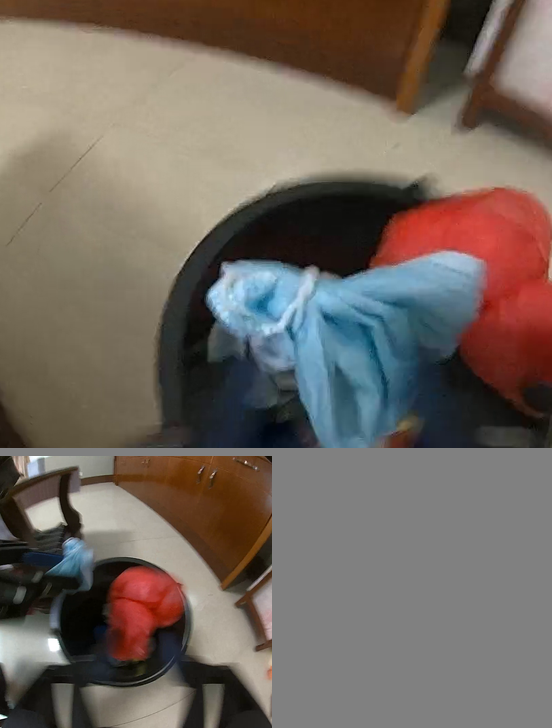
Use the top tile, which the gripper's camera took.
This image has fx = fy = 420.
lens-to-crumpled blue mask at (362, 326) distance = 110 millimetres
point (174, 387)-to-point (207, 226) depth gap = 353 millimetres
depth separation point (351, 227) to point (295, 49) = 421 millimetres
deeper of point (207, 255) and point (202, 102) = Point (202, 102)
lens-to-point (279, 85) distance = 747 millimetres
